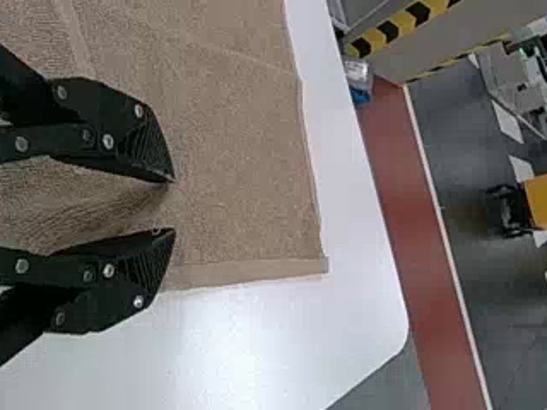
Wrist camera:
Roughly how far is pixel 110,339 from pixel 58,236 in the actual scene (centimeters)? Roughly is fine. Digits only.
6
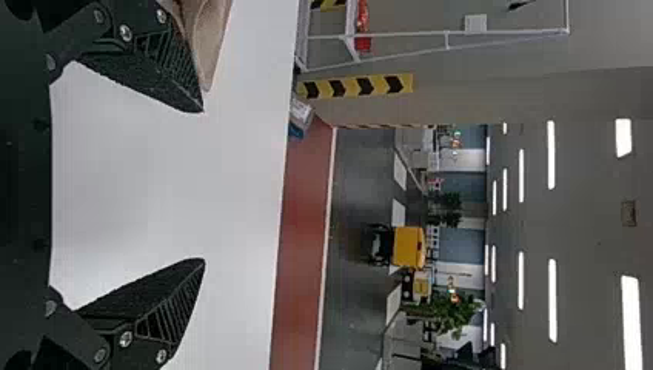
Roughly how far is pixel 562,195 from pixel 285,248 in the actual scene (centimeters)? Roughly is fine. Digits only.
468
